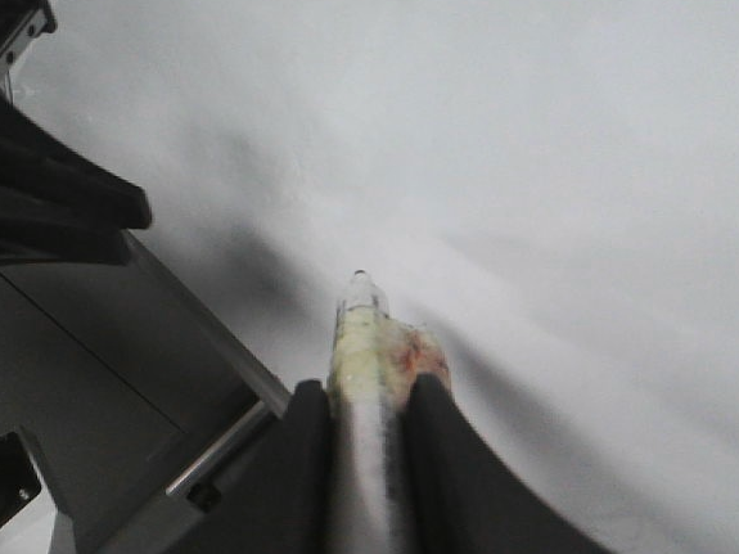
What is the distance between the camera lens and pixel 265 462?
8.6cm

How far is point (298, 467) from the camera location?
0.275ft

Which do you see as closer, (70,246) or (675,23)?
(675,23)

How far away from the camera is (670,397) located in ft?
0.61

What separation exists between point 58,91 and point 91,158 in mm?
72

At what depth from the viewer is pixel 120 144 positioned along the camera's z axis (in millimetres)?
487

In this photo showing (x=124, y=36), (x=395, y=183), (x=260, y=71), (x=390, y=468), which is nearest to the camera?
(x=390, y=468)

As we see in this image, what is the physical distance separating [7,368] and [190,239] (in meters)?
0.82

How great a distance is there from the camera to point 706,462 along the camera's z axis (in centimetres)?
18.3

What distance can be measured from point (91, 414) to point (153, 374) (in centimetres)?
12.9

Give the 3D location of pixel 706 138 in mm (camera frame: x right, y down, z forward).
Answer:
(85, -35, 160)

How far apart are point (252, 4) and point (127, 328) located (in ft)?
3.18

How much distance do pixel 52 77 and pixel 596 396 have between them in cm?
54.9

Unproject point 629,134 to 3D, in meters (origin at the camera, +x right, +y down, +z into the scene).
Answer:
(0.072, -0.040, 0.174)

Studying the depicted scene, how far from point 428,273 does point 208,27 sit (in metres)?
0.20

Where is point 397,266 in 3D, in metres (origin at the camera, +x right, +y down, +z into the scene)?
(0.012, -0.004, 0.265)

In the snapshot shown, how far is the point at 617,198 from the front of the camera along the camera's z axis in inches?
7.15

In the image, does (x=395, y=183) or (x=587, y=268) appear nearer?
(x=587, y=268)

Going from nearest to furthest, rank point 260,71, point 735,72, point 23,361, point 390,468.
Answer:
point 390,468, point 735,72, point 260,71, point 23,361

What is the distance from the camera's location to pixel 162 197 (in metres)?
0.45

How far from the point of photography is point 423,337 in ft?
0.53

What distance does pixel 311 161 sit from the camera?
29.4cm

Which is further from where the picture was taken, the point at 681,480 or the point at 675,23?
the point at 681,480
